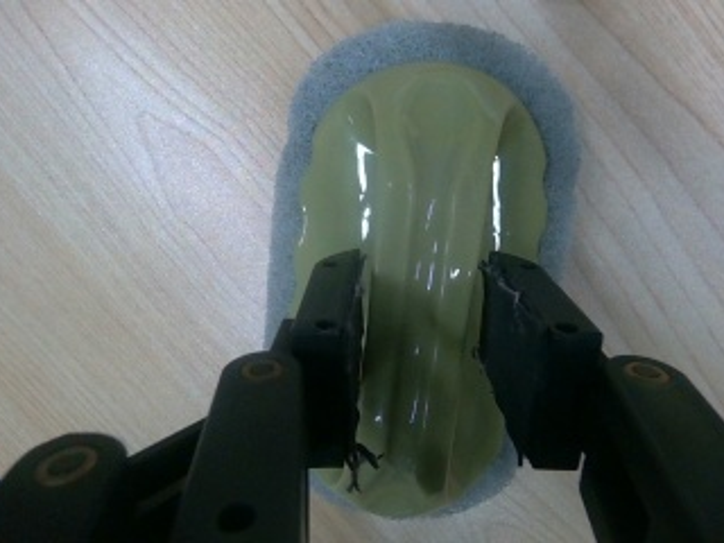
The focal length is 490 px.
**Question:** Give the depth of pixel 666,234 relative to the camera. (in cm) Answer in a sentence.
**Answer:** Along the camera's viewing axis, pixel 666,234 is 14.5 cm out.

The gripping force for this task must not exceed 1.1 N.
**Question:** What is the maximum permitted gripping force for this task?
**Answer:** 1.1 N

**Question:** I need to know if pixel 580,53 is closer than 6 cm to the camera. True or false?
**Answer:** false

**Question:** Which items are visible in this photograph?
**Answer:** A scrubber with a glossy handle, a pair of black gripper jaws and a wood-grain surface are visible.

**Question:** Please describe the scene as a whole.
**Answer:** A scrubber with a glossy yellow-green handle and a grey-blue sponge-like base rests on a pale wood-grain surface. Two black gripper jaws extend from the lower part of the view and are positioned on either side of the handle.

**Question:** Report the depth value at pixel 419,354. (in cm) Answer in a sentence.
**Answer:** The z-distance from the camera to pixel 419,354 is 9.6 cm.

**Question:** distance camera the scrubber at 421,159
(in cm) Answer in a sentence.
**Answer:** Relative to the camera, the scrubber at 421,159 sits at a depth of 9.4 cm.

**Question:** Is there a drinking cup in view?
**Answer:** No, there is not.

